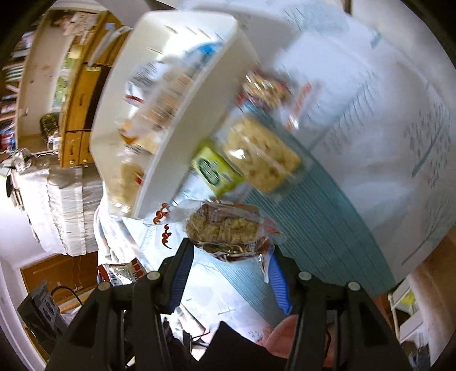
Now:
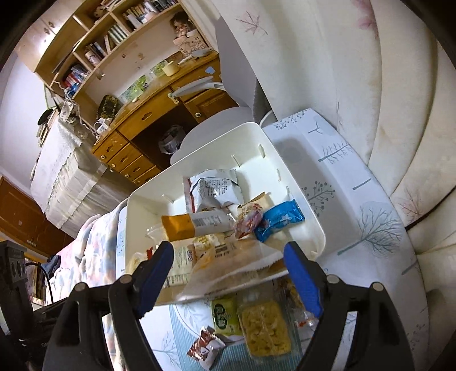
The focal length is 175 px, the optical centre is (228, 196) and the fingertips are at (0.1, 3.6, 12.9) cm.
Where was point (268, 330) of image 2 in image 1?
[258, 147]
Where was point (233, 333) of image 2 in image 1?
[233, 182]
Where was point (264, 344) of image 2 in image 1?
[266, 167]
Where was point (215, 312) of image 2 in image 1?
[202, 170]
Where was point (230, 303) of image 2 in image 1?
[207, 151]
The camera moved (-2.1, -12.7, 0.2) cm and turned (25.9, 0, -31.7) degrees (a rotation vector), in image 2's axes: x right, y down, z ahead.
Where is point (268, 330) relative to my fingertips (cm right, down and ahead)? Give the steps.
Match in image 1: (258, 147)
Lens distortion: too large to triangulate
Depth by eye: about 17.8 cm
Right of the camera: about 5.3 cm
Down from the camera: about 17.8 cm
From the fingertips = (right, down, depth) - fingertips = (5.3, 17.8, 17.8) - (0.1, 3.6, 12.9) = (5.2, 14.2, 4.9) cm
Is that point where the fingertips would close? no
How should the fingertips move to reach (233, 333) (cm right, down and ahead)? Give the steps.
Match in image 1: (233, 182)
Lens distortion: too large to triangulate
Depth by eye: about 20.4 cm
Right of the camera: about 0.7 cm
Down from the camera: about 20.5 cm
From the fingertips = (right, down, depth) - fingertips = (0.7, 20.5, 20.4) - (0.1, 3.6, 12.9) = (0.6, 16.9, 7.5) cm
Is that point where the fingertips would close? no
